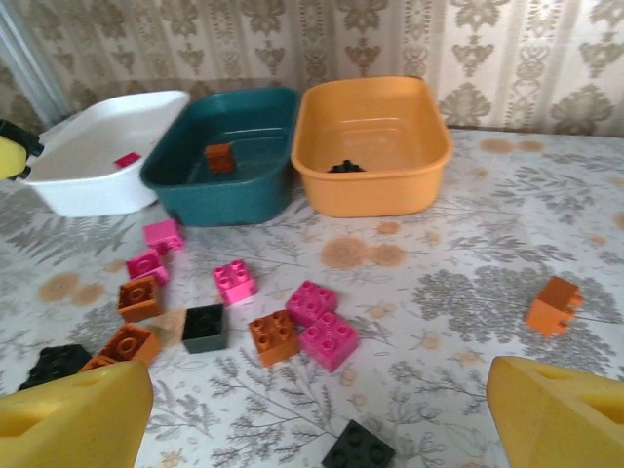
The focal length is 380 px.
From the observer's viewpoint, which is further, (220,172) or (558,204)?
(220,172)

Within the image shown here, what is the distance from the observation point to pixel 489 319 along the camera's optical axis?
0.30 metres

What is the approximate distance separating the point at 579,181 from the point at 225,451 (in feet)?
1.44

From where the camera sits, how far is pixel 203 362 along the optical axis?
0.986ft

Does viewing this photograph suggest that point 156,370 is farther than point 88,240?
No

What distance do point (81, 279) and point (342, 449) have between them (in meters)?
0.32

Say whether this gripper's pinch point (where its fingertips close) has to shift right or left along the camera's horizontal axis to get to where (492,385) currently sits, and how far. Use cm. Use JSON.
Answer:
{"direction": "right", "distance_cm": 4.2}

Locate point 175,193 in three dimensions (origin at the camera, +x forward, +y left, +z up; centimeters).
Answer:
(38.0, 14.0, 4.0)

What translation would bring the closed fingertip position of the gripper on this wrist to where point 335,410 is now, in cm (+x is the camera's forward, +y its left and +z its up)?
(16.8, -1.3, -8.6)

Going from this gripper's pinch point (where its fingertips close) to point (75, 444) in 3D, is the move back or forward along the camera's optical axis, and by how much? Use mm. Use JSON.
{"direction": "back", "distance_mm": 27}

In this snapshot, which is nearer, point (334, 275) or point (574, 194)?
point (334, 275)

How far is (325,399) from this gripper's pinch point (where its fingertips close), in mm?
192

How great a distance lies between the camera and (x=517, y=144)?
1.586ft

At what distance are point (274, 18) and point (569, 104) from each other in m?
0.41

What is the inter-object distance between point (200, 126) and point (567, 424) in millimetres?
561

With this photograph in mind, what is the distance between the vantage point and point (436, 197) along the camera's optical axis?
1.385 feet

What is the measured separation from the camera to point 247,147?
0.55 meters

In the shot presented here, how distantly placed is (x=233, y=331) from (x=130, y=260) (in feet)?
0.43

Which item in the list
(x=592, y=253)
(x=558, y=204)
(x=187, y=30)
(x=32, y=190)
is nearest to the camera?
(x=592, y=253)

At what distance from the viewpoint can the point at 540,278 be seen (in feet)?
1.06

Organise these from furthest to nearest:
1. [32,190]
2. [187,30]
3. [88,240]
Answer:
1. [187,30]
2. [32,190]
3. [88,240]

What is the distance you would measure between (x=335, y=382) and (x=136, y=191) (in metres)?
0.32

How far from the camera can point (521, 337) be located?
0.28 metres

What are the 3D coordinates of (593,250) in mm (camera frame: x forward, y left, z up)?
(341, -252, -15)

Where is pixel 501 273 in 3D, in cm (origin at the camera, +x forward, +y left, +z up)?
(33.3, -16.4, -3.5)

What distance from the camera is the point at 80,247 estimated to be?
42.8cm

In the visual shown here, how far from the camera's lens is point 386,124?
0.55 meters
